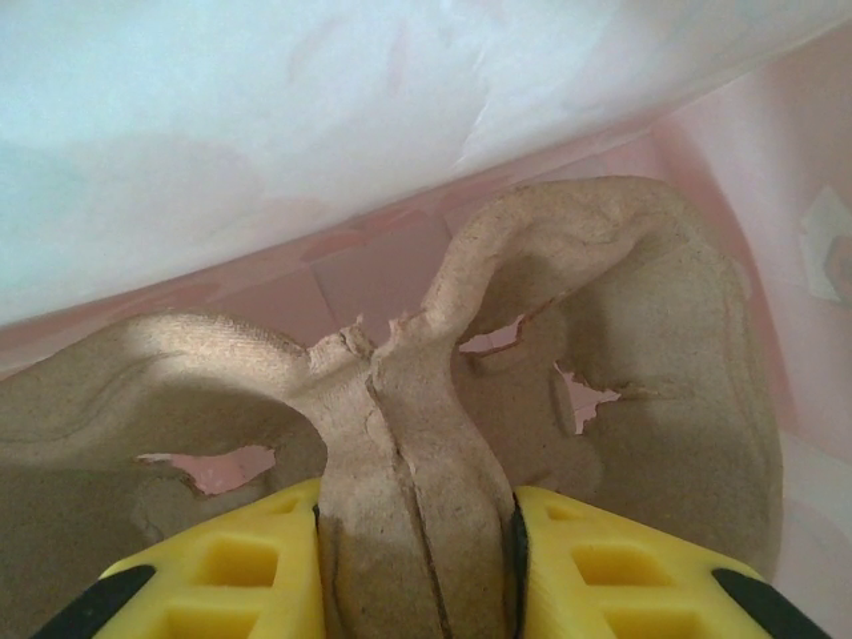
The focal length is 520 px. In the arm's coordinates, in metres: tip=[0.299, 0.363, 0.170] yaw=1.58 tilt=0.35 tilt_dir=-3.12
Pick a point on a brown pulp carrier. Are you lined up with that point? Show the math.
Brown pulp carrier: at (586, 333)
Where the gripper would land: (433, 510)
Error right in the image ≈ 0.040 m
Error up in the image ≈ 0.026 m
Image right, in the arm's axes = (cos(yaw), sin(yaw)) = (cos(1.58), sin(1.58)) = (-0.009, 1.000)
Image up, in the arm's axes = (-sin(yaw), cos(yaw)) = (-1.000, -0.009)
Move = error right × image right + error up × image up = 0.040 × (-0.009, 1.000) + 0.026 × (-1.000, -0.009) = (-0.026, 0.040) m
Goal = tip + move = (0.299, 0.363) + (-0.026, 0.040) = (0.273, 0.403) m
Distance to move = √((-0.026)² + 0.040²) = 0.048 m
Lined up (within 0.02 m)? 0.048 ≥ 0.02, so no
